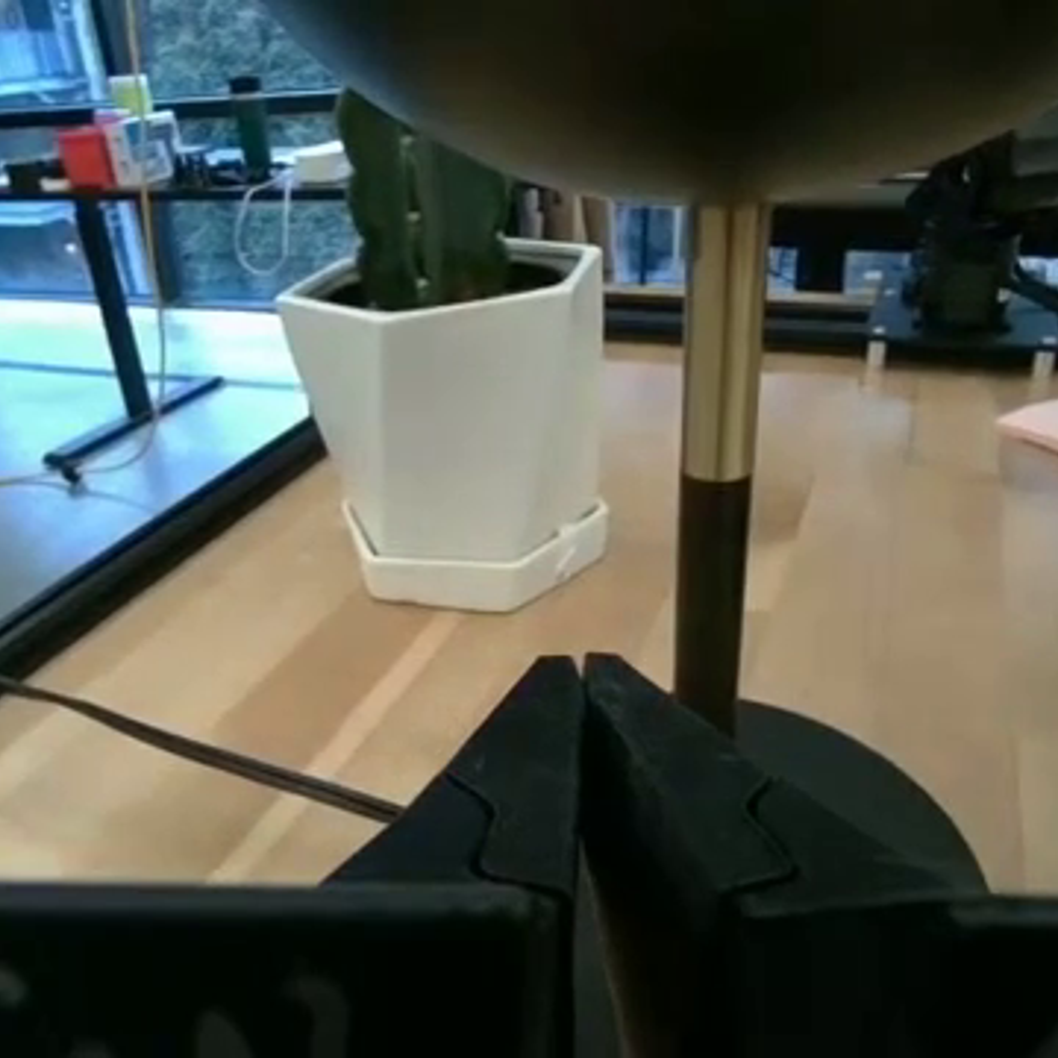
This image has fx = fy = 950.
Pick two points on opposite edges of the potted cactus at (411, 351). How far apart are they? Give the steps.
Actual span ~ 13.1 cm
Edges: (296, 354), (601, 347)
Apparent span = sqrt((601 - 296)**2 + (354 - 347)**2) = 305 px
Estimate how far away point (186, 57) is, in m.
3.309
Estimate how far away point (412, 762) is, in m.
0.346
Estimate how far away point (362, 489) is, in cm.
42.5
